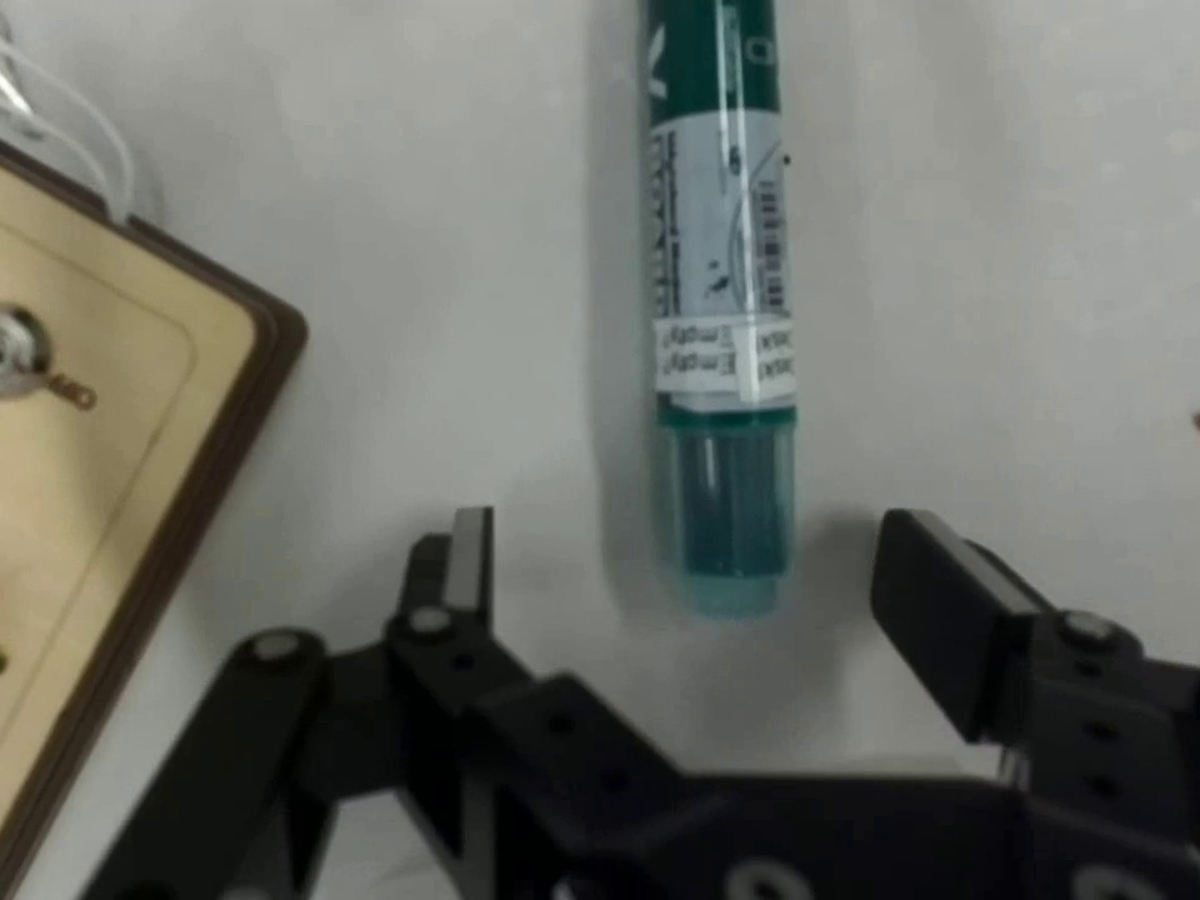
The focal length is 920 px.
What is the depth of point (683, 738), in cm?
17.9
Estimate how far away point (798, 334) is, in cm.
16.7
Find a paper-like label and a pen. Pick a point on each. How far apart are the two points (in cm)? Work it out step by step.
Paper-like label: at (700, 225), depth ≈ 14.6 cm
Pen: at (715, 64), depth ≈ 14.3 cm
Difference across the image ≈ 2.4 cm
Depth difference = 14.6 − 14.3 = 0.3 cm
Straight-line distance = √(difference across the image² + depth difference²) = √(2.4² + 0.3²) = 2.4 cm
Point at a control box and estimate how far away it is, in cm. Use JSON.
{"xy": [64, 524], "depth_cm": 14.8}
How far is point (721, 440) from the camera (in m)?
0.150
